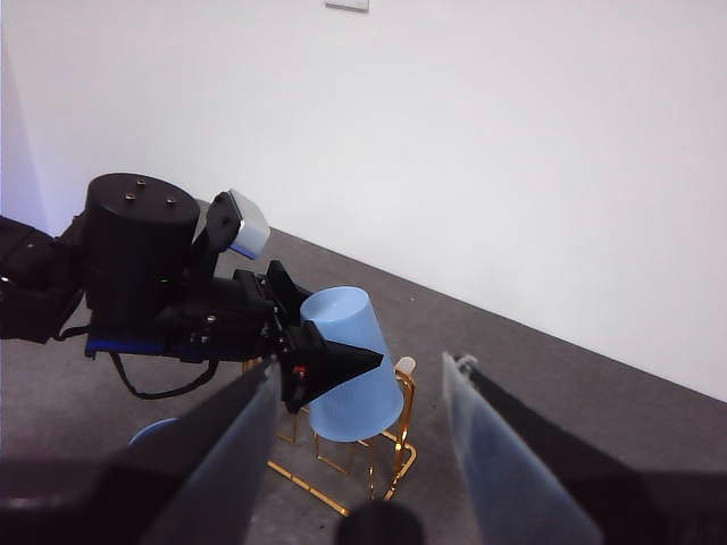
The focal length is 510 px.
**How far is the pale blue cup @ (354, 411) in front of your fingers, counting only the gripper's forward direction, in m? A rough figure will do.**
0.22 metres

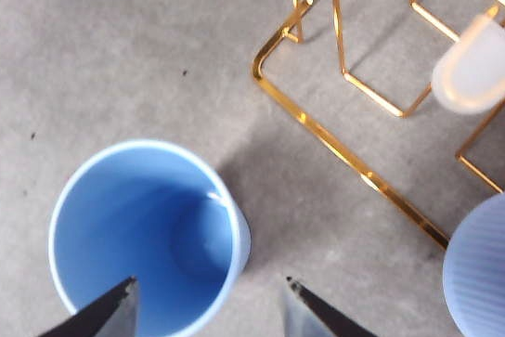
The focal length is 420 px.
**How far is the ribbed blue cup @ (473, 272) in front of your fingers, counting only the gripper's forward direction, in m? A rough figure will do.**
0.05 metres

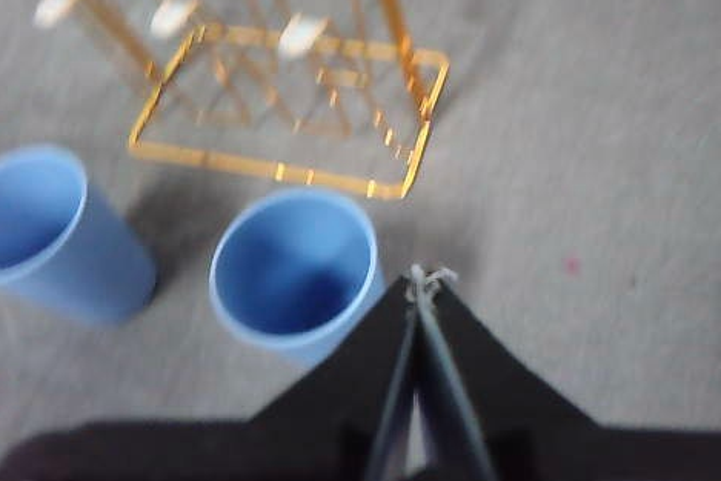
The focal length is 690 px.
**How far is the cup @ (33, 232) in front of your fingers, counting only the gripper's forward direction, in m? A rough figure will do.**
0.29 metres

